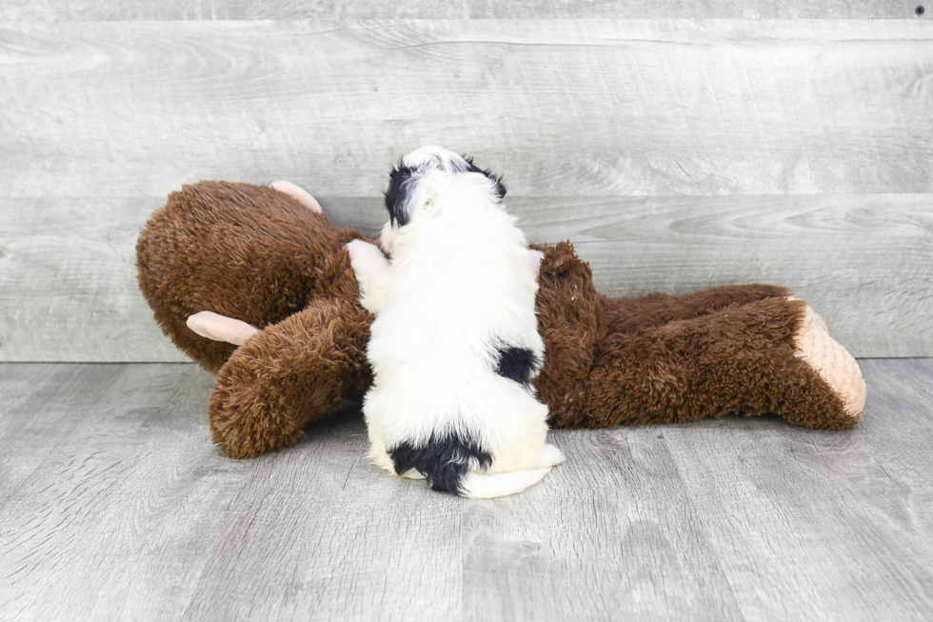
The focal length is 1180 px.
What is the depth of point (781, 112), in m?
1.054
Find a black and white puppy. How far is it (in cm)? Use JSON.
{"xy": [453, 332], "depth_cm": 84.2}
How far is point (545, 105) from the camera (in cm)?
104.5
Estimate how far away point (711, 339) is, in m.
0.958
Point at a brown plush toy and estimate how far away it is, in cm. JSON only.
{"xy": [593, 371], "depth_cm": 96.2}
